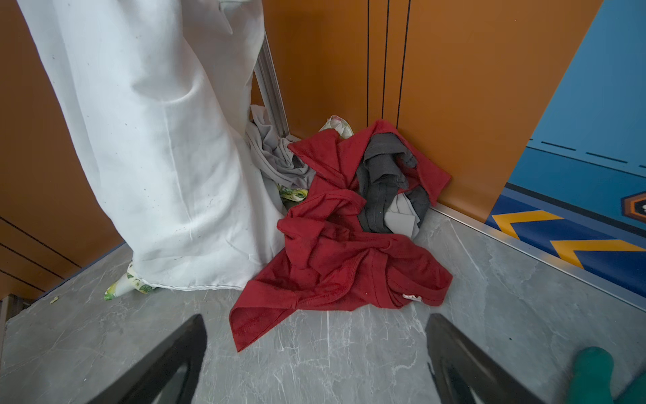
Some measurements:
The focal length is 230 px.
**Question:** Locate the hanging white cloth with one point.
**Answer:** (157,157)

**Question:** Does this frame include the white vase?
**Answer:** no

